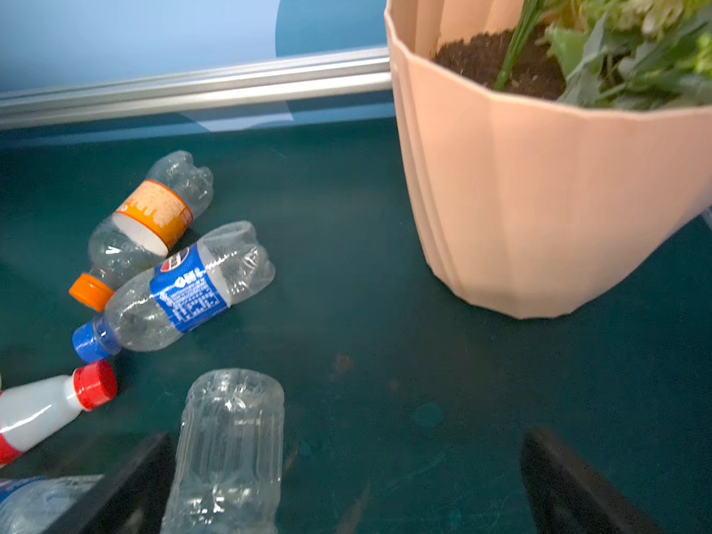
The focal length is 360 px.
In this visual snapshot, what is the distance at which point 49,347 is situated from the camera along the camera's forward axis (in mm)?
311

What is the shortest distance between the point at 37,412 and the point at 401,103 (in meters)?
0.311

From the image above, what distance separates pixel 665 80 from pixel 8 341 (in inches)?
19.61

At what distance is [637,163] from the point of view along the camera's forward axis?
5.35 inches

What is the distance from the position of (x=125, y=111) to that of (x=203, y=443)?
0.357m

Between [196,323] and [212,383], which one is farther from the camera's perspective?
[196,323]

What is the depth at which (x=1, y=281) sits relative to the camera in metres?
0.359

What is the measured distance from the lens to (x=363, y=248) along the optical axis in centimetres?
33.3

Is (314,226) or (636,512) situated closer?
(636,512)

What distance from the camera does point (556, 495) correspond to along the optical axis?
0.087 m

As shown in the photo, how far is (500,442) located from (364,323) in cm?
11.7

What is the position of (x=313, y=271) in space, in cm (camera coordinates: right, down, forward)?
(-3.9, 0.2, 32.5)

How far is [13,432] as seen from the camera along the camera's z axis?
24.0 cm

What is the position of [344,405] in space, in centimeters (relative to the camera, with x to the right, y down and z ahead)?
(-0.9, 9.1, 26.1)

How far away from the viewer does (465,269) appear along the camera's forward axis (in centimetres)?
24.5

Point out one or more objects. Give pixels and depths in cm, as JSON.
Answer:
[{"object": "unlabelled ribbed bottle", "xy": [229, 477], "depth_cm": 19.1}]

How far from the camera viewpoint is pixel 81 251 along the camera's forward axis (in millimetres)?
370

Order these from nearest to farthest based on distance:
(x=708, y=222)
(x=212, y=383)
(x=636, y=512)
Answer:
(x=636, y=512), (x=212, y=383), (x=708, y=222)
